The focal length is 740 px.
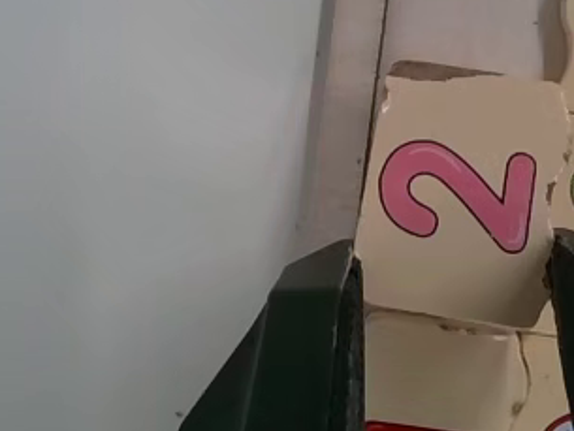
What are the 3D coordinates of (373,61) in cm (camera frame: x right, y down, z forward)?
(1.4, -2.5, 11.8)

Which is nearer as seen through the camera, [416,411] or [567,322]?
[567,322]

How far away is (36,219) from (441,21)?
3.01 inches

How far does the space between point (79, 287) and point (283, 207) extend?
38 mm

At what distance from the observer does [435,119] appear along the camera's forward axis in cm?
9.7

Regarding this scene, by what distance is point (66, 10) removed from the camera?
13.0cm

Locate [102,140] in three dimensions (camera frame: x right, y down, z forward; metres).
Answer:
(-0.031, -0.013, 0.130)

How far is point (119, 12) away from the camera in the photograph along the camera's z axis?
0.128m

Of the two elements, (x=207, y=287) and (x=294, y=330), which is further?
(x=207, y=287)

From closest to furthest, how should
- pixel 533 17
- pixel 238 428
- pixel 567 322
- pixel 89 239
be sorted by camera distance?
1. pixel 238 428
2. pixel 567 322
3. pixel 533 17
4. pixel 89 239

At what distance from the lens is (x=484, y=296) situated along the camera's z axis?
0.314ft

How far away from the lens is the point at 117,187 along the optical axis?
5.14 inches

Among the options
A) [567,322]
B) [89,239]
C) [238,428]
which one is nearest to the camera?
[238,428]

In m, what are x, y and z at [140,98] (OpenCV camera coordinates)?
(-0.024, -0.020, 0.128)

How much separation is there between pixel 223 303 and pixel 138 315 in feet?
0.049

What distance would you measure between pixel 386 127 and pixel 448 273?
21 millimetres

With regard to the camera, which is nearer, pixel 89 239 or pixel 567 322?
pixel 567 322

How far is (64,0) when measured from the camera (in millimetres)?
129

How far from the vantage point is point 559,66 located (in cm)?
11.1

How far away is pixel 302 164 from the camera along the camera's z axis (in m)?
0.123

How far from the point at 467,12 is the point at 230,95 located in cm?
4.1

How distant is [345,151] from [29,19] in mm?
59

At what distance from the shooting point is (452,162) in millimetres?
96
